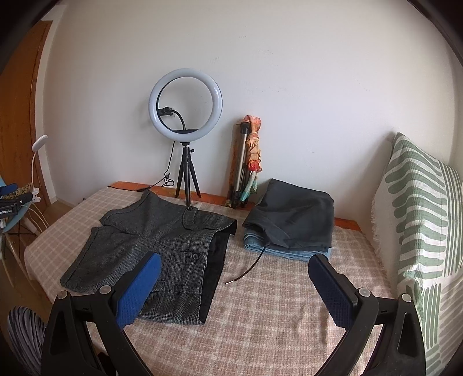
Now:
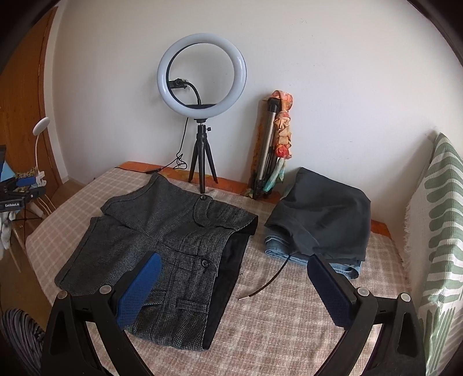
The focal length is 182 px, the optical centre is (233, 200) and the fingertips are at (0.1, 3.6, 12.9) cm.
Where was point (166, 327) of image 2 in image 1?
[167, 307]
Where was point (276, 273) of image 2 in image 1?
[255, 262]
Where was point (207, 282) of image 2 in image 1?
[198, 271]
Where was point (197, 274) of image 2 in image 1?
[190, 265]
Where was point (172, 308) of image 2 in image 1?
[171, 293]
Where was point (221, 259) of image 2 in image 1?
[208, 252]
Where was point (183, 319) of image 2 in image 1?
[181, 299]
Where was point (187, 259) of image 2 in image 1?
[181, 255]
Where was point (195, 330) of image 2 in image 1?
[192, 307]
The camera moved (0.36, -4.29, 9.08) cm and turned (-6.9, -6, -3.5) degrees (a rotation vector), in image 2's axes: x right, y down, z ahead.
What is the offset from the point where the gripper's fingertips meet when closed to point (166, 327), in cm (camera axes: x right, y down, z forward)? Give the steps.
Same point in image 1: (167, 307)
Lens distortion: too large to triangulate
Depth by eye ≈ 21.8 cm
Right of the camera ≈ -10.5 cm
Down from the camera ≈ 20.0 cm
From the fingertips = (right, down, depth) - fingertips = (-10.5, 20.0, 21.8) - (0.1, 3.6, 12.9) = (-10.6, 16.4, 8.9) cm
Between the fingers? no
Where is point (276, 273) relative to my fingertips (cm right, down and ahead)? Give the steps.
Same point in image 1: (255, 262)
Lens distortion: too large to triangulate
Depth by eye ≈ 33.0 cm
Right of the camera ≈ 8.5 cm
Down from the camera ≈ 14.4 cm
From the fingertips = (right, down, depth) - fingertips = (8.5, 14.4, 33.0) - (0.1, 3.6, 12.9) = (8.4, 10.8, 20.1) cm
Between the fingers? no
